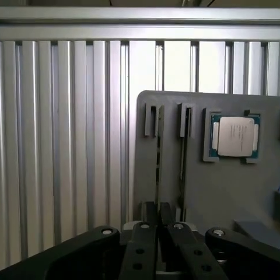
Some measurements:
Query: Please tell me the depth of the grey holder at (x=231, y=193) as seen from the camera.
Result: ~25.7 cm
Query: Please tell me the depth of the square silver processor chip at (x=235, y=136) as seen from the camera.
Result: ~24.1 cm
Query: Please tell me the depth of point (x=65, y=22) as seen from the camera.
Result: ~26.0 cm
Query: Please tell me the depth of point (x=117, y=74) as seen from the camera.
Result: ~26.3 cm
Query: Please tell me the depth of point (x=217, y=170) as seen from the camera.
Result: ~25.6 cm
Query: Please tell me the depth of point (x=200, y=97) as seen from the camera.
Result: ~25.4 cm
